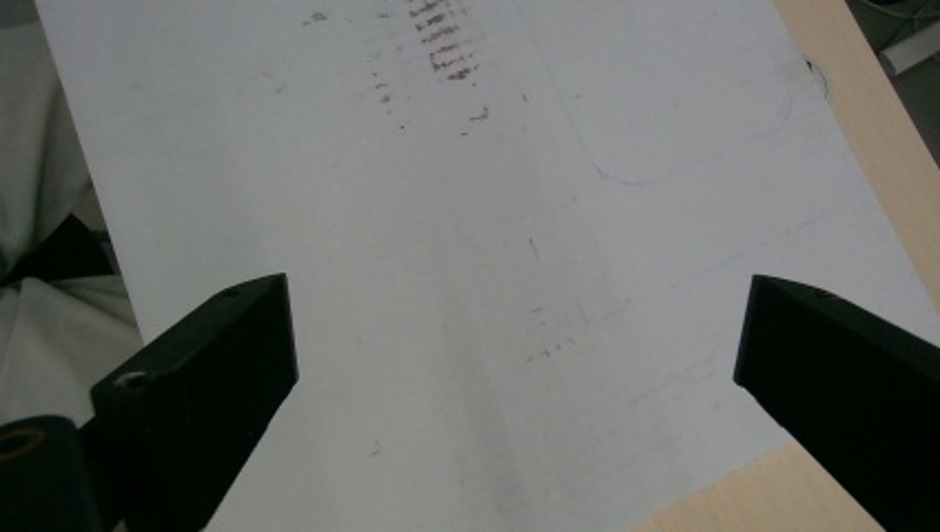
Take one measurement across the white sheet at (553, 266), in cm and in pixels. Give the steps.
Physical span ≈ 53.5 cm
Edges: (123, 266), (912, 266)
Span in pixels = 912 - 123 = 789 px
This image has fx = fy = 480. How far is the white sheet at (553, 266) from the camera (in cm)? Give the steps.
Distance from the camera = focal length * physical span / span in pixels = 480 * 53.5 / 789 = 32.5 cm
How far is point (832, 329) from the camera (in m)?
0.08
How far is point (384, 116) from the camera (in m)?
0.32
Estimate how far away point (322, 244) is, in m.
0.30
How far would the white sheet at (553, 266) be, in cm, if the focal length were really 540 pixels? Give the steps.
Distance from the camera = focal length * physical span / span in pixels = 540 * 53.5 / 789 = 36.6 cm
